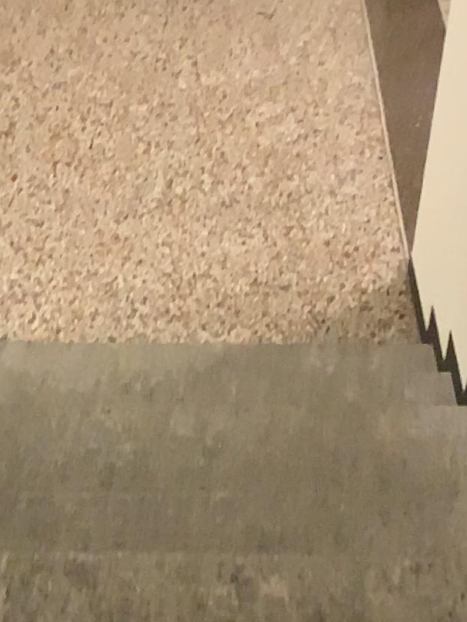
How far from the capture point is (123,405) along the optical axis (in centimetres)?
358

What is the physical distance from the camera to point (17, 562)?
2.63m

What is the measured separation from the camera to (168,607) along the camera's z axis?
2.46 m

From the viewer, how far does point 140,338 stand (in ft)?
13.8

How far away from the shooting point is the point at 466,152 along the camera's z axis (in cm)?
373

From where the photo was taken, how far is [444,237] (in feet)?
13.7

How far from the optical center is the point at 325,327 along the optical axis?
4373mm

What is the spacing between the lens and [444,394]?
12.3 ft

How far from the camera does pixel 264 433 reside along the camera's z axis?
3380mm
